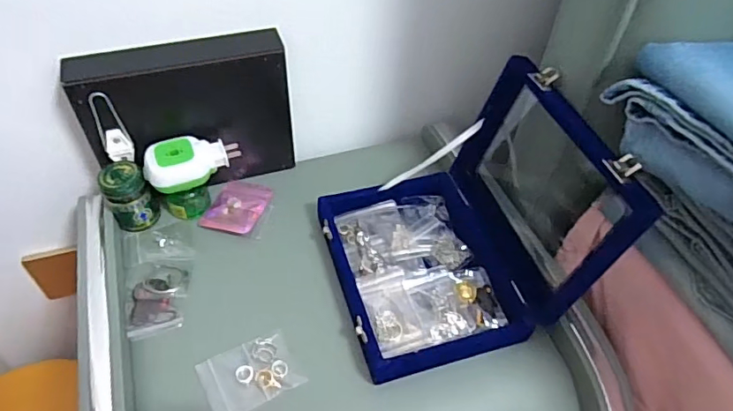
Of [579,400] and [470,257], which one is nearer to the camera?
[579,400]

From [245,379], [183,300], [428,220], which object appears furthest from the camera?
[428,220]

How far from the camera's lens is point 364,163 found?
66.2cm

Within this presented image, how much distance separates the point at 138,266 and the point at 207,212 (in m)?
0.09

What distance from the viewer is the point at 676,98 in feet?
1.16

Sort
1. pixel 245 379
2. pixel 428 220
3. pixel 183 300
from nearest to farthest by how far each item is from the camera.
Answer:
pixel 245 379 → pixel 183 300 → pixel 428 220

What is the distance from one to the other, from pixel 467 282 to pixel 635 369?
0.17 m

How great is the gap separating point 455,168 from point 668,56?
9.88 inches

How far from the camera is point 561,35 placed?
1.572 ft

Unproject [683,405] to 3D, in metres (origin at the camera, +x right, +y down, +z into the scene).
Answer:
(0.267, 0.168, 0.436)

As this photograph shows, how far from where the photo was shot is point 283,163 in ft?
2.01

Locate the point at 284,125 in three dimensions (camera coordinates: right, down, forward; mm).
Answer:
(-92, -90, 584)

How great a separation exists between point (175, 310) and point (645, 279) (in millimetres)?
429

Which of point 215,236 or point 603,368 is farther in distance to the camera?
point 215,236

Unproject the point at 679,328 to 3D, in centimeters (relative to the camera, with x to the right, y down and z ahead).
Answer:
(26.0, 10.2, 43.1)

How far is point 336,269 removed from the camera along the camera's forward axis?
520 mm

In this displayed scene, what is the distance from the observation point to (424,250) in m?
0.54

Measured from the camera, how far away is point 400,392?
0.49 m

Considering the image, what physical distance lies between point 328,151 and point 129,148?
243 mm

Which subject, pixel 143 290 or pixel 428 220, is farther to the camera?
pixel 428 220

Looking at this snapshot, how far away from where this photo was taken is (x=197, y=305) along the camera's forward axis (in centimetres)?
49.3

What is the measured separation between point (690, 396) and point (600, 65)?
0.925 feet

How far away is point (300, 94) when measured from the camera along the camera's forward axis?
707mm
